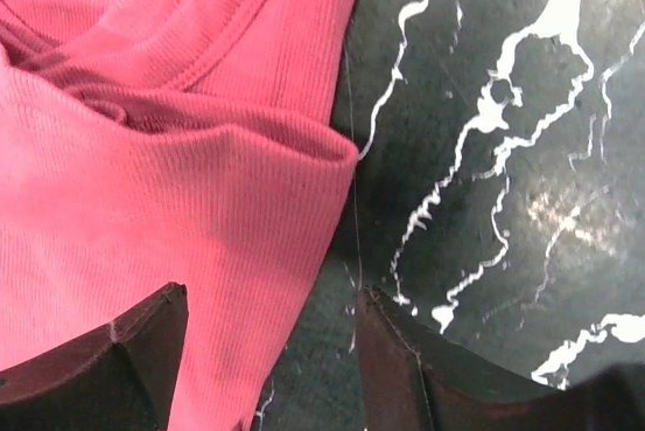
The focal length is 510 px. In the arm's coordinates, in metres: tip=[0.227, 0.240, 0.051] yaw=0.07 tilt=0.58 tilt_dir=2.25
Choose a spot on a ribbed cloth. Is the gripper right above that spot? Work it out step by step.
Ribbed cloth: at (84, 91)
Spot straight below the gripper: (292, 262)
Offset right in the image ≈ -0.069 m
Offset up in the image ≈ 0.053 m
Image right, in the arm's axes = (cos(yaw), sin(yaw)) = (cos(0.07), sin(0.07)) = (0.998, 0.070)
Image up, in the arm's axes = (-sin(yaw), cos(yaw)) = (-0.070, 0.998)
Move = offset right * image right + offset up * image up = -0.069 * (0.998, 0.070) + 0.053 * (-0.070, 0.998) = (-0.073, 0.048) m
Target = tip + move = (0.227, 0.240) + (-0.073, 0.048) = (0.154, 0.288) m
Length of the move = sqrt((-0.073)^2 + 0.048^2) = 0.087 m
Lined up (within 0.02 m)? 0.087 >= 0.02, so no
